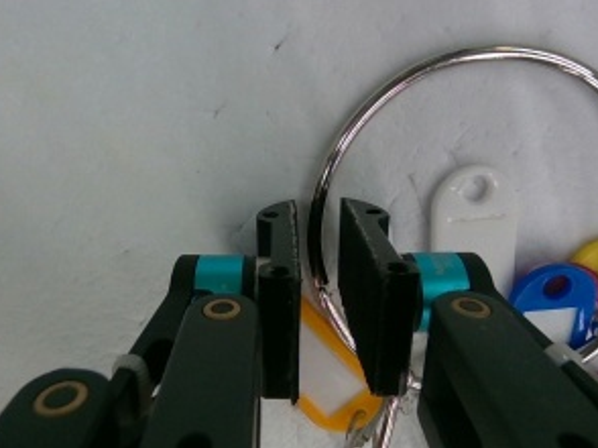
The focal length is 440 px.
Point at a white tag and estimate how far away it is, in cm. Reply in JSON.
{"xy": [474, 204], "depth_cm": 10.8}
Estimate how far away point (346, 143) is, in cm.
10.2
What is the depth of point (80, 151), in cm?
9.9
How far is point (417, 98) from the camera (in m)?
0.101
